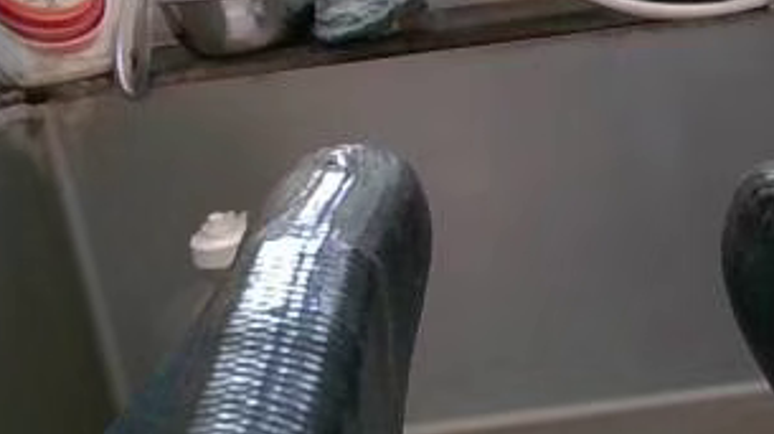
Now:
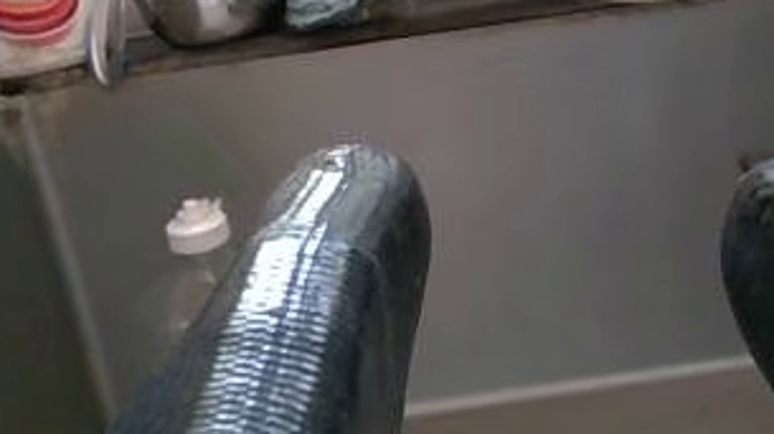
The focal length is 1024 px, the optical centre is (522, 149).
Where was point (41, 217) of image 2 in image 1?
[63, 227]
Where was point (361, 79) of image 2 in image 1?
[389, 93]
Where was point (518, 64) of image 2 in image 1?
[550, 80]
